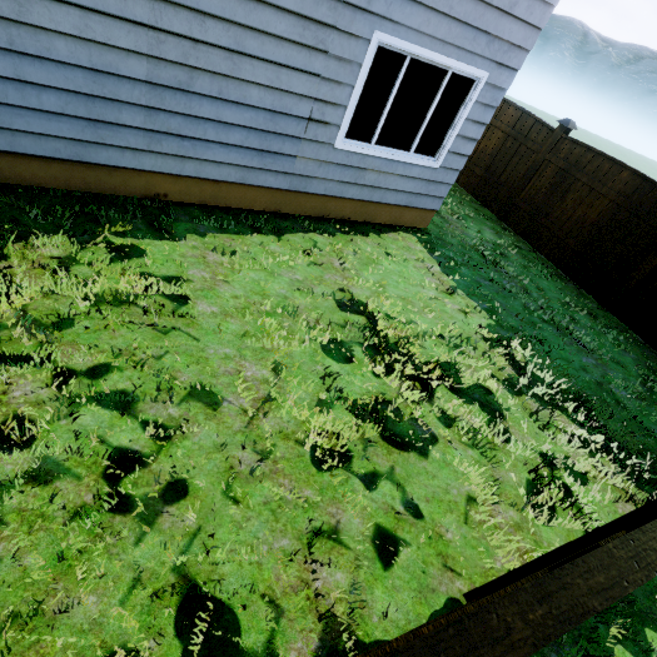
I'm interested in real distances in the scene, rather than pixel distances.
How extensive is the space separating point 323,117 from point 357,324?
2884 mm

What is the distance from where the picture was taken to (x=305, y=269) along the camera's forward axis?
5.35 meters

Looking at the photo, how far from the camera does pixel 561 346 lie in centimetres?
626

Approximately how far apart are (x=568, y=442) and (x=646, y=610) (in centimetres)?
159

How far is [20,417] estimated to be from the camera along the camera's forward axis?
106 inches

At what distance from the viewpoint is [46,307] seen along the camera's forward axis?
3437 millimetres

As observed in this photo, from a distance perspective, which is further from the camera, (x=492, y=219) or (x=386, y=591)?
(x=492, y=219)

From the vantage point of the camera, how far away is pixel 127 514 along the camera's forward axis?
2.52 meters

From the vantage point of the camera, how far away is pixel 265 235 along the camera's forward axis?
5613mm

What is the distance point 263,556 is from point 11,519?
156 centimetres

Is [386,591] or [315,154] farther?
[315,154]

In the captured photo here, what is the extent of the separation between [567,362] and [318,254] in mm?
3870

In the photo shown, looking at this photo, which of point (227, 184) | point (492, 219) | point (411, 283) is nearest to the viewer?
point (227, 184)

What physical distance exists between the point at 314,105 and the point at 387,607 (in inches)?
211

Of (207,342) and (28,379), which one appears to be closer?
(28,379)

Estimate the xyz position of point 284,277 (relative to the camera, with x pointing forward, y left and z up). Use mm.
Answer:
(5050, 573, 649)

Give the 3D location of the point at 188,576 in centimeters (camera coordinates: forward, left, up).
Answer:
(236, 85, -150)

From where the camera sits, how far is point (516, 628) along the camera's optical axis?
82 cm

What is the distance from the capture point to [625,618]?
3.32 meters

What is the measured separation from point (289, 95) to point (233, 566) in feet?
16.6

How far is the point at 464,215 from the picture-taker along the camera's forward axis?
911 cm

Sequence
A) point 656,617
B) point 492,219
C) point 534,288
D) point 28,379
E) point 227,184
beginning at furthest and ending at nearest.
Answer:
point 492,219 → point 534,288 → point 227,184 → point 656,617 → point 28,379

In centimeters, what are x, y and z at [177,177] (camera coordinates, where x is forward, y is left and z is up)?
(512, 199, 198)
